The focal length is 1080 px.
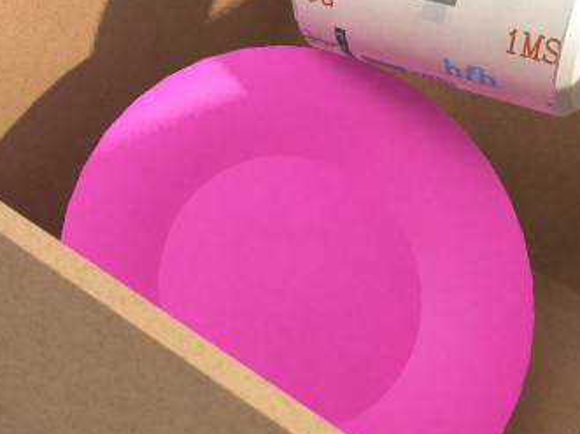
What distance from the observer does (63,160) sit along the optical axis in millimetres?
483

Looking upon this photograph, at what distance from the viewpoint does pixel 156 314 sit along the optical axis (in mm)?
215

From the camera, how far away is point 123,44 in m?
0.476

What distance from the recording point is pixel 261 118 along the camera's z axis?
444 millimetres

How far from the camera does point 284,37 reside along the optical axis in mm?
624
